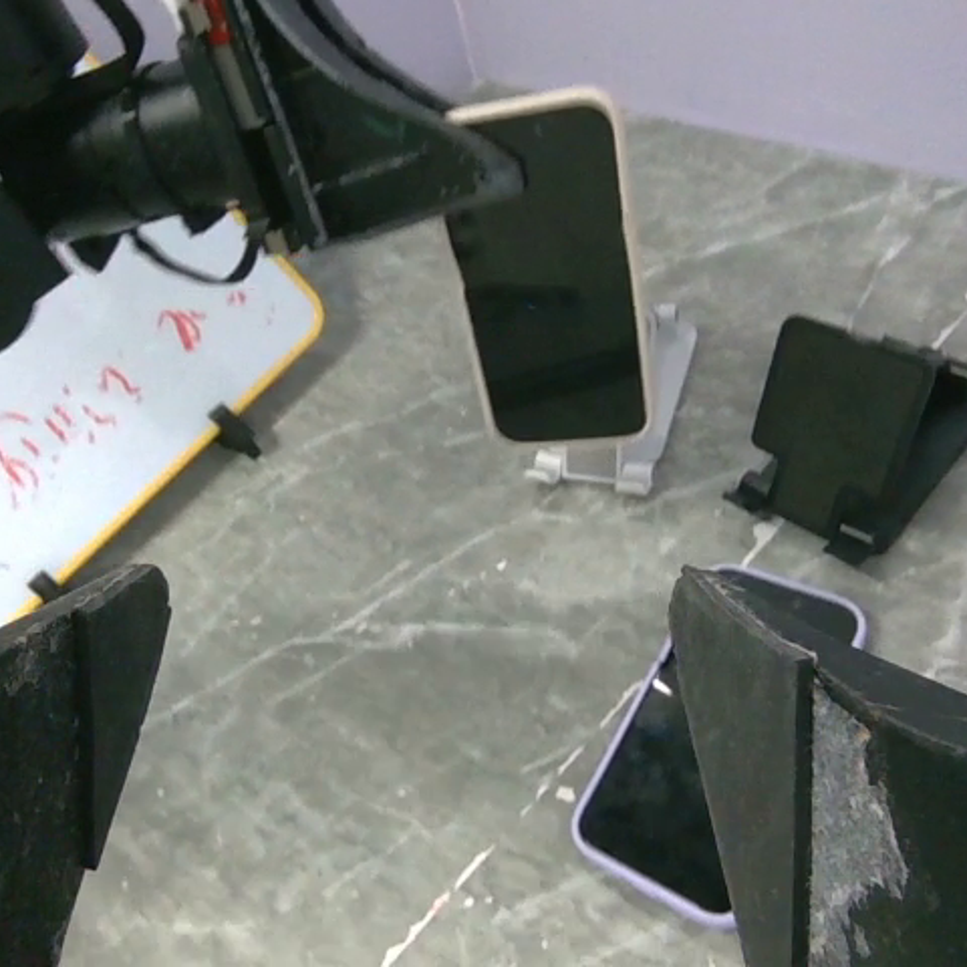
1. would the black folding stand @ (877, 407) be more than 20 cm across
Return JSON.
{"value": false}
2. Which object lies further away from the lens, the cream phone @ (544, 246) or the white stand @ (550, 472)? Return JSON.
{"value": "white stand"}
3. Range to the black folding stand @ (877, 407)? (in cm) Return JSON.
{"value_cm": 36.9}
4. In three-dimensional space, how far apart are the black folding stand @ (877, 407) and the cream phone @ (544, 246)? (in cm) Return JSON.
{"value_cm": 15.7}
